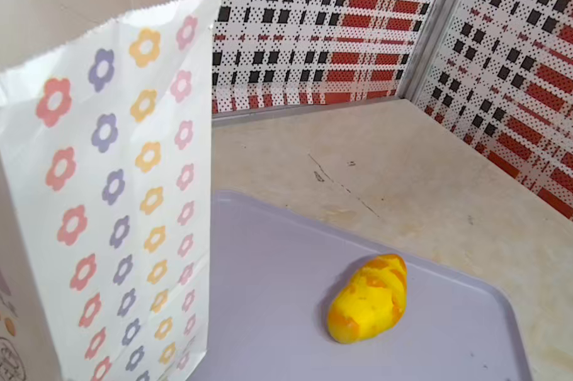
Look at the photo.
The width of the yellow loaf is 5.8 cm.
